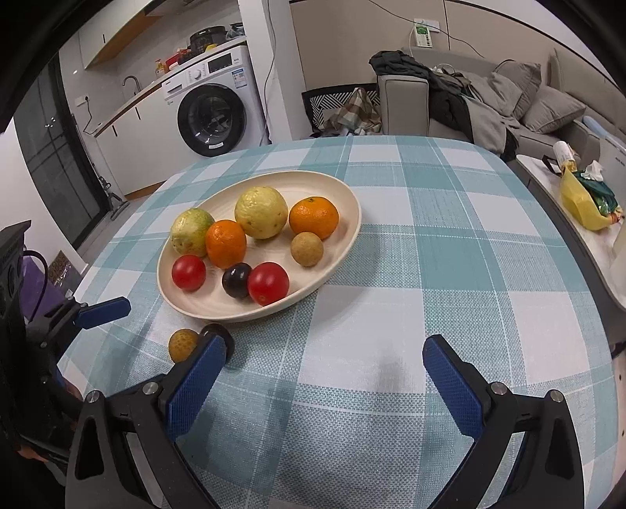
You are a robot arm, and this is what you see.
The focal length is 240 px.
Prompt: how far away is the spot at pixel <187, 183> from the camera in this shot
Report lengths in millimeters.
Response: roughly 391 mm

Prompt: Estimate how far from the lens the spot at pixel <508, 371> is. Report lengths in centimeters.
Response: roughly 11.0 cm

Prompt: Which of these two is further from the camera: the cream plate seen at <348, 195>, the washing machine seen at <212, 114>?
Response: the washing machine

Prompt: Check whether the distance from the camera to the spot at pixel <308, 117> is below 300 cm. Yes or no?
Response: yes

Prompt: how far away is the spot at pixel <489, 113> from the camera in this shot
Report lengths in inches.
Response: roughly 26.6 in

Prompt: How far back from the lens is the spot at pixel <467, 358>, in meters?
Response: roughly 0.124 m

